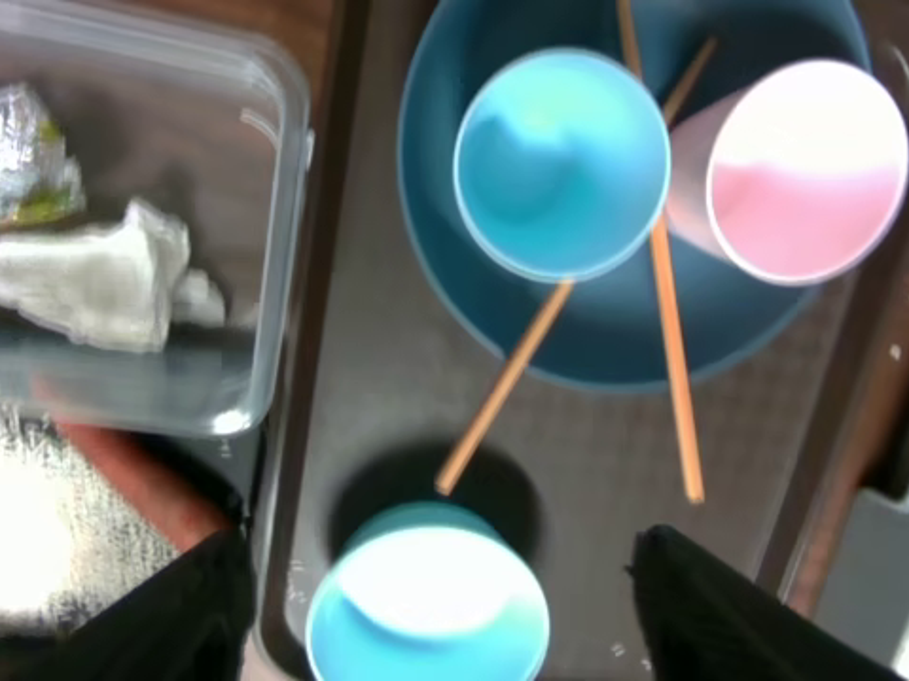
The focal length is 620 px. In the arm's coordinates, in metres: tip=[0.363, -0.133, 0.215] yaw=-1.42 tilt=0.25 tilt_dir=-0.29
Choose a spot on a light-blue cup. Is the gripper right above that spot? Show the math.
Light-blue cup: at (561, 144)
Going straight down, the gripper lands at: (388, 308)
Error right in the image ≈ 0.081 m
Error up in the image ≈ 0.080 m
Image right, in the arm's axes = (cos(yaw), sin(yaw)) = (cos(-1.42), sin(-1.42)) = (0.150, -0.989)
Image up, in the arm's axes = (-sin(yaw), cos(yaw)) = (0.989, 0.150)
Move = error right * image right + error up * image up = 0.081 * (0.150, -0.989) + 0.080 * (0.989, 0.150) = (0.091, -0.068) m
Target = tip + move = (0.363, -0.133) + (0.091, -0.068) = (0.454, -0.201) m
Length of the move = sqrt(0.091^2 + (-0.068)^2) = 0.114 m
Lined up (within 0.02 m)? 0.114 >= 0.02, so no
